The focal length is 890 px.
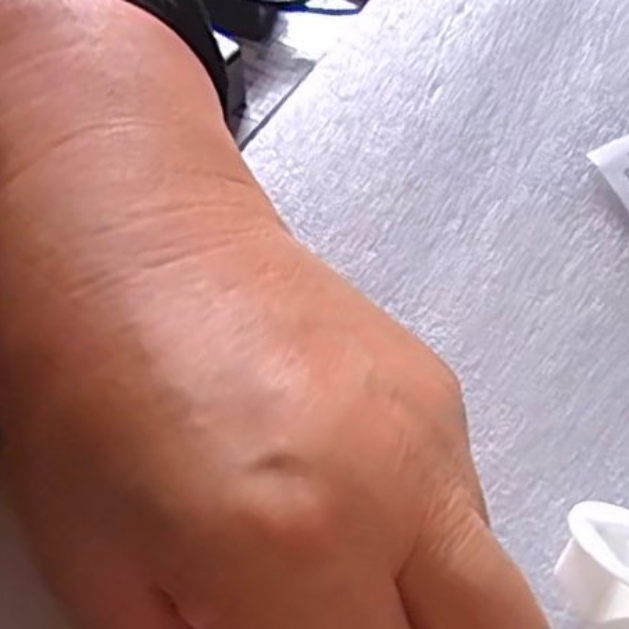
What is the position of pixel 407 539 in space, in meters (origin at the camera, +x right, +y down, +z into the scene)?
(0.014, 0.033, 0.130)

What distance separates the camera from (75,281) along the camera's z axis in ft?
0.49

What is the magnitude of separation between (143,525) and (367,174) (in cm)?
13.9

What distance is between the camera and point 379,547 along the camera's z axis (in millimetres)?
128

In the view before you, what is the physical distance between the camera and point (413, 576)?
0.13 metres

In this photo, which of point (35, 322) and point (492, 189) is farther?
point (492, 189)

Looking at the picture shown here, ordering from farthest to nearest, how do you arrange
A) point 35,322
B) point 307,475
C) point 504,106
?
1. point 504,106
2. point 35,322
3. point 307,475

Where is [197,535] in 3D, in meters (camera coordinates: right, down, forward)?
(-0.016, 0.031, 0.125)

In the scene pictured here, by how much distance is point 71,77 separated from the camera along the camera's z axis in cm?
17.6

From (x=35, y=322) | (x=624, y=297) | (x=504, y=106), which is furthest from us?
(x=504, y=106)

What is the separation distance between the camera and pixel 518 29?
270 mm

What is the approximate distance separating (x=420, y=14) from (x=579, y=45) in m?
0.05

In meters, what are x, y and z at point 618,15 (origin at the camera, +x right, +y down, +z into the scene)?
(0.093, -0.091, 0.273)

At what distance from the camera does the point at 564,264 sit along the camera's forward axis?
0.23 m

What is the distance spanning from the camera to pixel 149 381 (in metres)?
0.14

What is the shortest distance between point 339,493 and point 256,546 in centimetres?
1.4

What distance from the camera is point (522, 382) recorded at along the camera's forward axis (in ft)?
0.70

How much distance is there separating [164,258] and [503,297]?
4.10 inches

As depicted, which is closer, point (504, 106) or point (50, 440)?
point (50, 440)

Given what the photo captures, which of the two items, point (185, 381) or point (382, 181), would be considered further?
point (382, 181)

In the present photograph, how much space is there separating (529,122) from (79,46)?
5.09 inches

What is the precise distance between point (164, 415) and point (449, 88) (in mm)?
162

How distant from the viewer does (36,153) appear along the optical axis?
0.549ft
